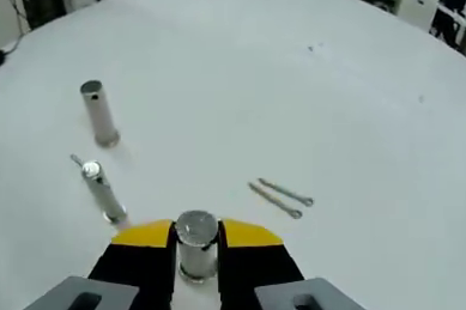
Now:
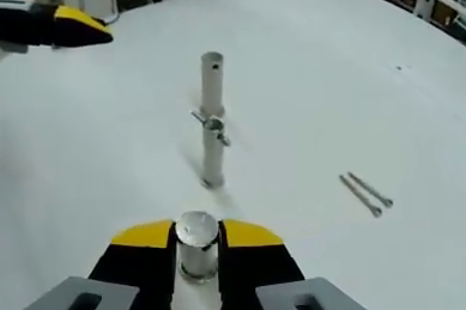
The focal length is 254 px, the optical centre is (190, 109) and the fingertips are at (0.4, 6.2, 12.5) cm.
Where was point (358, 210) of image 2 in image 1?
[274, 215]
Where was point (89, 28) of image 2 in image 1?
out of view
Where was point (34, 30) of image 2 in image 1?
out of view
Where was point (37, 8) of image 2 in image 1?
out of view
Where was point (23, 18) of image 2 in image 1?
out of view
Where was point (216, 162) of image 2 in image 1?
[110, 199]
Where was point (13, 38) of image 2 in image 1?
out of view
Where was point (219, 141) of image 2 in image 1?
[101, 185]
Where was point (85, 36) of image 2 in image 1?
out of view
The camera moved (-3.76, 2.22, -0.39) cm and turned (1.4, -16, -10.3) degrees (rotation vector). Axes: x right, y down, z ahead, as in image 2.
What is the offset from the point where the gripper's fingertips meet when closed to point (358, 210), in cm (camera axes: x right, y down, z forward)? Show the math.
In image 1: (274, 215)
Lens distortion: too large to triangulate
Depth by eye ≈ 15.8 cm
Right of the camera ≈ 13.3 cm
Down from the camera ≈ 8.0 cm
Offset = (right, down, depth) - fingertips = (13.3, 8.0, 15.8) - (0.4, 6.2, 12.5) = (12.9, 1.8, 3.3) cm
Would closing now pinch that exact spot? no
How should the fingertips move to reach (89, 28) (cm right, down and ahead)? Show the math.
In image 1: out of view, so can't triangulate
Depth by eye ≈ 16.2 cm
Right of the camera ≈ -7.1 cm
Down from the camera ≈ -5.7 cm
Offset = (right, down, depth) - fingertips = (-7.1, -5.7, 16.2) - (0.4, 6.2, 12.5) = (-7.5, -11.9, 3.7) cm
Would closing now pinch that exact spot? no
